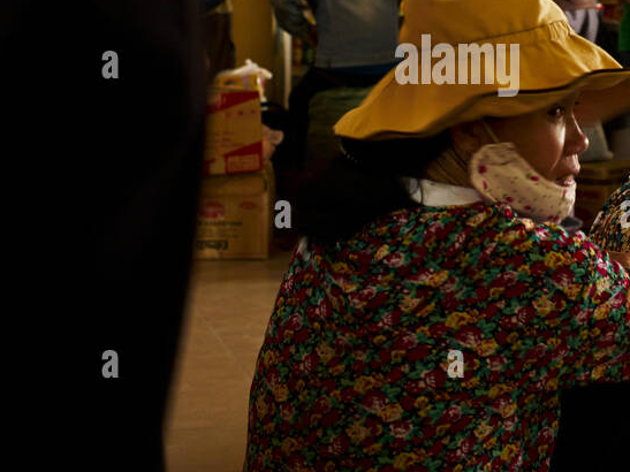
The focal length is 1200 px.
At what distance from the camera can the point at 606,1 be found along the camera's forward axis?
544cm

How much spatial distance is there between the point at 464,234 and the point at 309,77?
3471 mm

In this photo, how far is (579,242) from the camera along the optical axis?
136 cm

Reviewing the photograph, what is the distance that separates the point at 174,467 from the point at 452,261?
130 cm

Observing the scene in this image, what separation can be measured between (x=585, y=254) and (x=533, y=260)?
0.07m

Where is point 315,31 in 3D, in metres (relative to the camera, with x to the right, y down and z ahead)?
(0.00, -0.87, 5.09)

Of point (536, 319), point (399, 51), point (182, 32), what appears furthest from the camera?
point (399, 51)

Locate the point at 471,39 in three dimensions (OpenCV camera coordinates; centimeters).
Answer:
(20, -25, 151)

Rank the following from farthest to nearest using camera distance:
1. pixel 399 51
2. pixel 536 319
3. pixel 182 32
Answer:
1. pixel 399 51
2. pixel 536 319
3. pixel 182 32

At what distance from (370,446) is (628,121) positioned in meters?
2.82

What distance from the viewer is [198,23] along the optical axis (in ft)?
2.55

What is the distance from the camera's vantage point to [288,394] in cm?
145

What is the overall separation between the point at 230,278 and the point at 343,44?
3.43ft

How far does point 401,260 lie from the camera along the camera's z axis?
1.34m

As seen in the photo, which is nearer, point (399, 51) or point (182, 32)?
point (182, 32)

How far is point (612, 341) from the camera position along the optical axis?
139 centimetres

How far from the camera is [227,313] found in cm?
376

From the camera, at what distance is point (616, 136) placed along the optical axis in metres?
3.97

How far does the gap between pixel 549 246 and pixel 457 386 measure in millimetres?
192

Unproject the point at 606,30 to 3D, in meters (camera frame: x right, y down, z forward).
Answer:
(1.17, -0.82, 4.71)

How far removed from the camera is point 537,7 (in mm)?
1503
